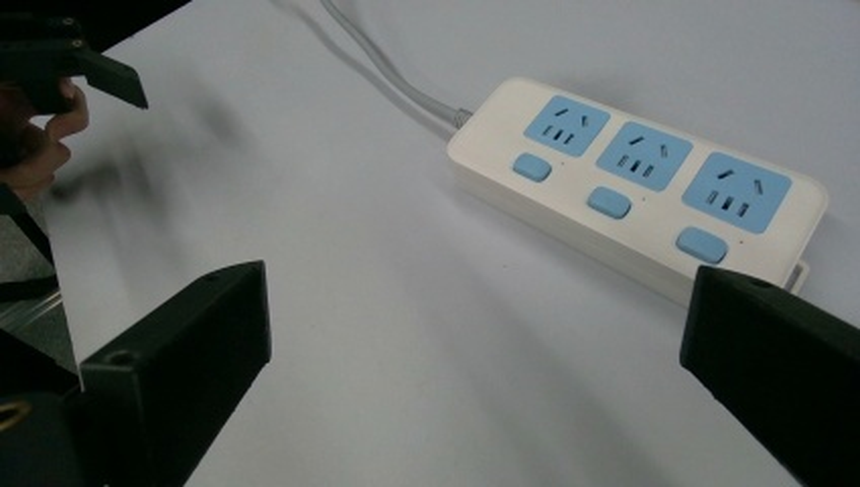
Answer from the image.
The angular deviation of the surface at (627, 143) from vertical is 89 degrees.
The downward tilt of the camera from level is 58 degrees.
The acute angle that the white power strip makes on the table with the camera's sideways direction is 39 degrees.
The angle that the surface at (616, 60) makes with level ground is 0 degrees.
